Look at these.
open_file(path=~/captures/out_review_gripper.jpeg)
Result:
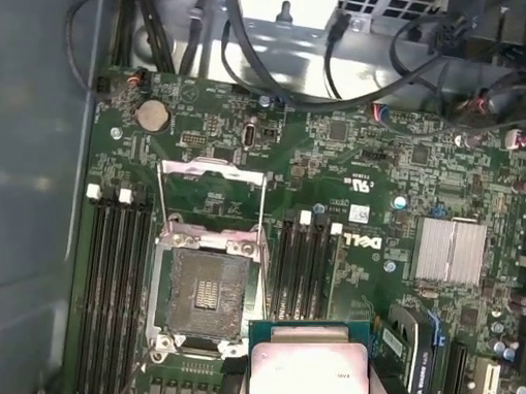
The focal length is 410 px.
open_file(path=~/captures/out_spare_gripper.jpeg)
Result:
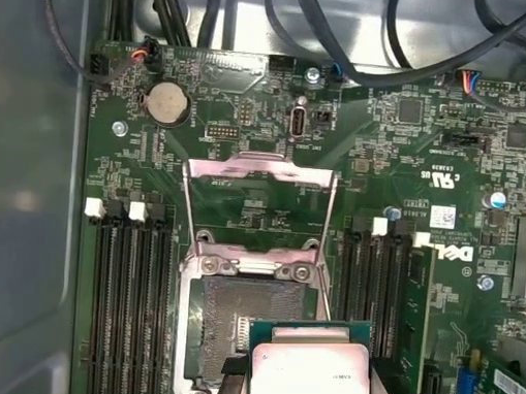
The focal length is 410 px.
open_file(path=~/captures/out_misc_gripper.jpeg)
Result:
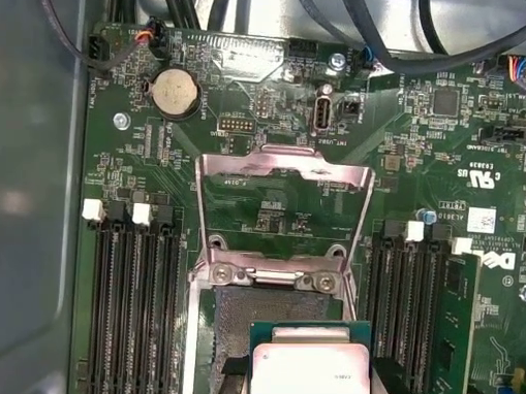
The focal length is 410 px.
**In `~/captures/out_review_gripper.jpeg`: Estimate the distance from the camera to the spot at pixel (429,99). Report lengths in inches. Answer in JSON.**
{"result_in": 11.4}

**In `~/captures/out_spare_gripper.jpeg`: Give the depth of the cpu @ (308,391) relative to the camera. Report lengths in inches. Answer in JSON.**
{"result_in": 5.5}

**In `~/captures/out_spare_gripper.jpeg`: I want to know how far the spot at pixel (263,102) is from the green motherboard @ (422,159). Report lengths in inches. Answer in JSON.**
{"result_in": 3.4}

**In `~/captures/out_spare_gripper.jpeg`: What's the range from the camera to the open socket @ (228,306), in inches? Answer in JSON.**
{"result_in": 8.2}

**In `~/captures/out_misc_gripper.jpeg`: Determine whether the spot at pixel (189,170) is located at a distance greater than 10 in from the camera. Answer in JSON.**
{"result": false}

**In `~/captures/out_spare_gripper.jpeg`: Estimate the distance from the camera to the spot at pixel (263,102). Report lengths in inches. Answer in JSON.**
{"result_in": 8.4}

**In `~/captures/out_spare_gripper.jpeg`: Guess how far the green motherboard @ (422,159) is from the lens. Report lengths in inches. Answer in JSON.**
{"result_in": 8.3}

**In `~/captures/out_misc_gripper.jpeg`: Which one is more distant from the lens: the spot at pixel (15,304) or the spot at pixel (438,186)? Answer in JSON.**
{"result": "spot at pixel (438,186)"}

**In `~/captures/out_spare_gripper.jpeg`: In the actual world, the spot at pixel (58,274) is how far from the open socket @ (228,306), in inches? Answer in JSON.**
{"result_in": 3.3}

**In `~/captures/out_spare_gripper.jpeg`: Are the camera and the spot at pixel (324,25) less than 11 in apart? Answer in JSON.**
{"result": true}

